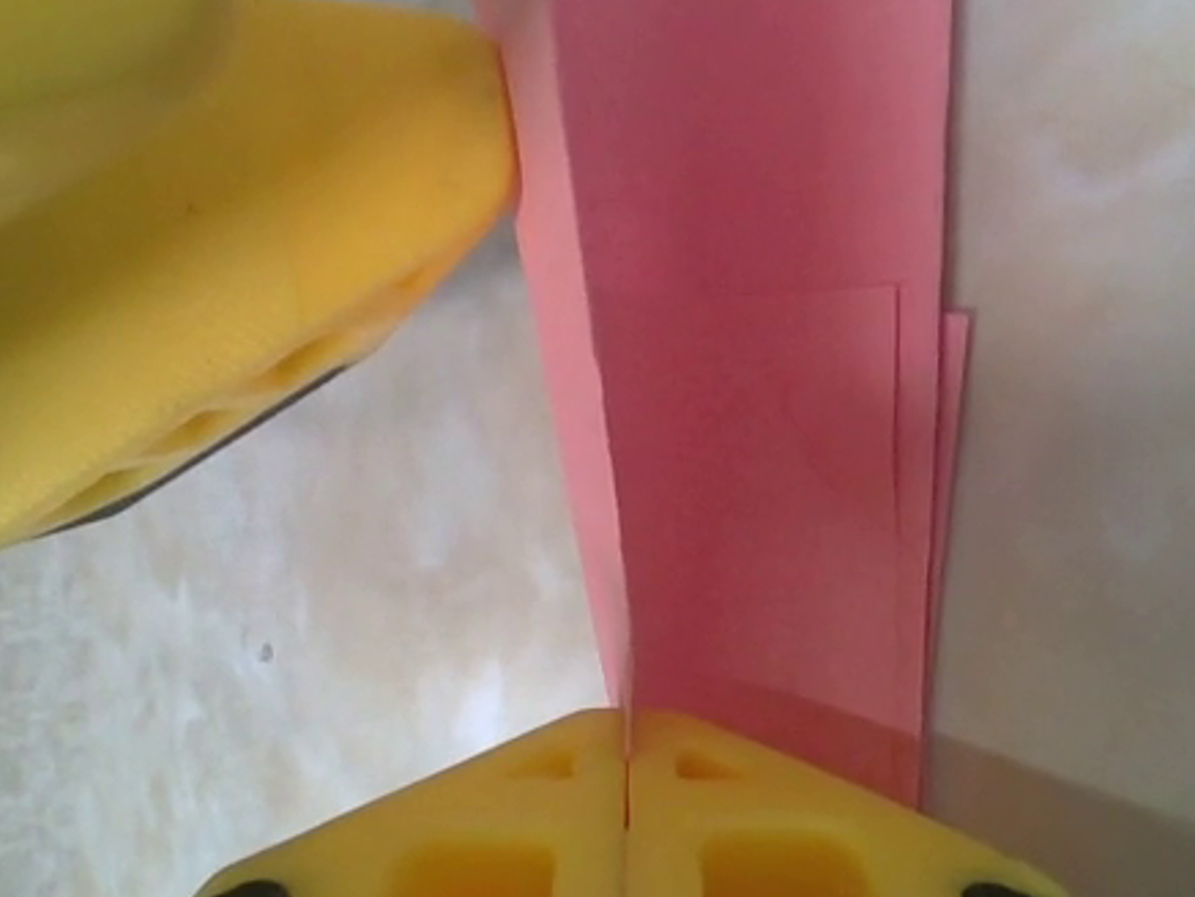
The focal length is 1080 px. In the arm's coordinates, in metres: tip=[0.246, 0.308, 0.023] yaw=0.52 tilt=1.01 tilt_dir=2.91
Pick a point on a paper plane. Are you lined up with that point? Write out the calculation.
Paper plane: pixel (736, 102)
Where the gripper would land, going straight down: (755, 743)
Gap right in the picture ≈ 0.011 m
Gap up in the picture ≈ 0.058 m
Picture right, in the arm's axes = (cos(yaw), sin(yaw)) = (cos(0.52), sin(0.52)) = (0.868, 0.497)
Picture up, in the arm's axes = (-sin(yaw), cos(yaw)) = (-0.497, 0.868)
Move = gap right × picture right + gap up × picture up = 0.011 × (0.868, 0.497) + 0.058 × (-0.497, 0.868) = (-0.019, 0.056) m
Target = tip + move = (0.246, 0.308) + (-0.019, 0.056) = (0.227, 0.364) m
Length of the move = √((-0.019)² + 0.056²) = 0.059 m
Lined up (within 0.02 m)? 0.059 ≥ 0.02, so no
